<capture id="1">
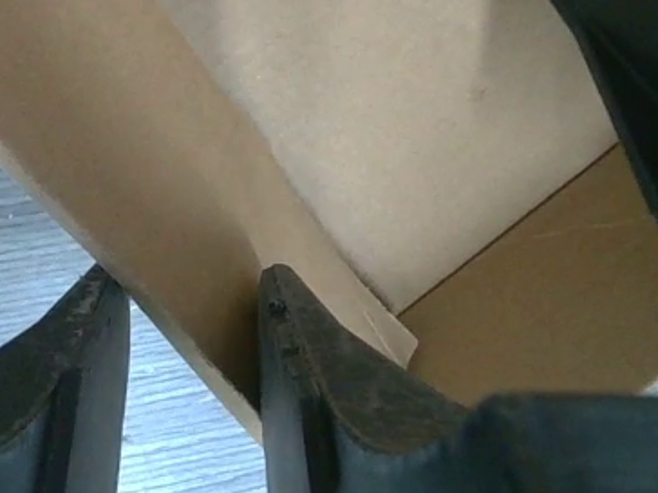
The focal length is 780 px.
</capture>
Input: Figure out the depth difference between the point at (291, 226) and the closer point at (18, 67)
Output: 7.1 centimetres
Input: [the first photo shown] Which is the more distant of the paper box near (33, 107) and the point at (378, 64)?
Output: the point at (378, 64)
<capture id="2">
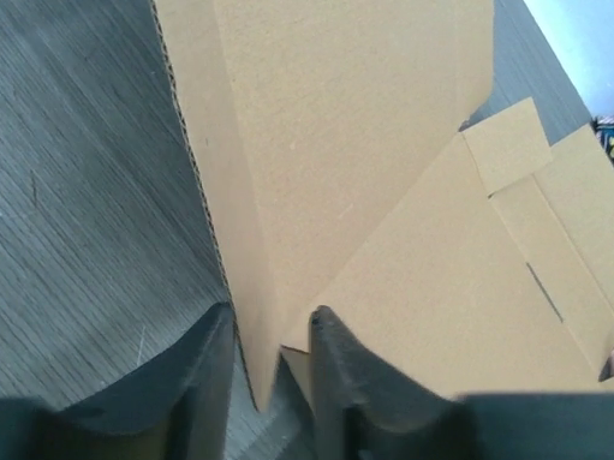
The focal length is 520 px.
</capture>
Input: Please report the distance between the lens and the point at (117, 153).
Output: 24.3 centimetres
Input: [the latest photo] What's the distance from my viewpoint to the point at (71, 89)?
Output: 23.8 centimetres
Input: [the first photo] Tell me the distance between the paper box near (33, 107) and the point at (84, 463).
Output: 5.6 centimetres
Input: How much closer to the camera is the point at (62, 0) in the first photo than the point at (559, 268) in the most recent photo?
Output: 29.0 centimetres
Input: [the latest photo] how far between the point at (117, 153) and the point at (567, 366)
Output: 36.0 centimetres
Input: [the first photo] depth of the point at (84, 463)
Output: 8.6 centimetres
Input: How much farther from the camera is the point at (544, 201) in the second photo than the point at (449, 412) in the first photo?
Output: 32.7 centimetres
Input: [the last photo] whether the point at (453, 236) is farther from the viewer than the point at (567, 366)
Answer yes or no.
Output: no
